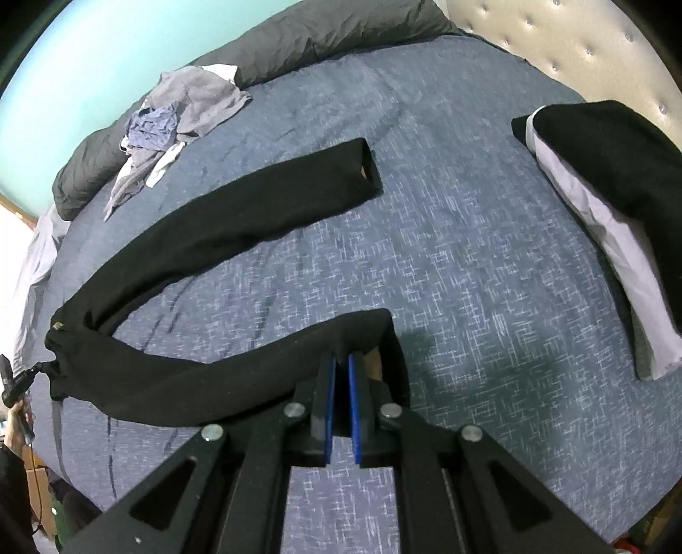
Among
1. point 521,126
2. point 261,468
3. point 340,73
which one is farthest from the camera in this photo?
point 340,73

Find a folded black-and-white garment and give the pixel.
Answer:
(605, 222)

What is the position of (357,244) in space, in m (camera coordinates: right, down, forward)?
(0.019, -0.052, 0.285)

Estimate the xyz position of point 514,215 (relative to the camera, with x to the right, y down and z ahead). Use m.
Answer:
(0.191, -0.085, 0.235)

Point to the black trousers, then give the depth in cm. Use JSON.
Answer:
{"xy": [239, 213], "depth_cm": 33.1}

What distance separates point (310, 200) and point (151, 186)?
21.05 inches

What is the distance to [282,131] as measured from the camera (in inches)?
17.05

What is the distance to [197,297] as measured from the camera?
0.320 meters

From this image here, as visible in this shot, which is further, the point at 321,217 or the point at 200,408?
the point at 321,217

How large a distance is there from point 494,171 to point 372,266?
0.207 meters

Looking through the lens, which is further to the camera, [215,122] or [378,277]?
[215,122]

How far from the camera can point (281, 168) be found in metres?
0.334

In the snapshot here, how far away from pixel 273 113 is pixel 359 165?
36.6 centimetres

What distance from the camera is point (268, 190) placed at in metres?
0.329

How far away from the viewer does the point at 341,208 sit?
302 millimetres

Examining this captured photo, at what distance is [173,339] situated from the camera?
12.08 inches

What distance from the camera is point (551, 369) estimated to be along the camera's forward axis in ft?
0.539

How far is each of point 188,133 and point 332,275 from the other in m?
0.662

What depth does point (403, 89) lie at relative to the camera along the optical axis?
40.2cm
